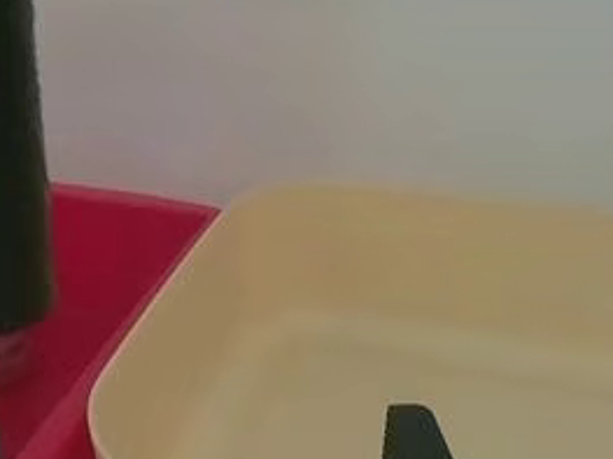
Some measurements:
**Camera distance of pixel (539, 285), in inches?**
Approximately 18.0 inches.

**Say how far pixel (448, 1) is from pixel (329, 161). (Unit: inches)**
approx 4.0 inches

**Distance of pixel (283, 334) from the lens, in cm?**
Depth: 46.7 centimeters.

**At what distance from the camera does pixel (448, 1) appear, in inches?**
I'd estimate 18.0 inches.

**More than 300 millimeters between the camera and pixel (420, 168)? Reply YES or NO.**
YES

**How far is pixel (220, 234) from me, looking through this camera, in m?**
0.410 meters from the camera.

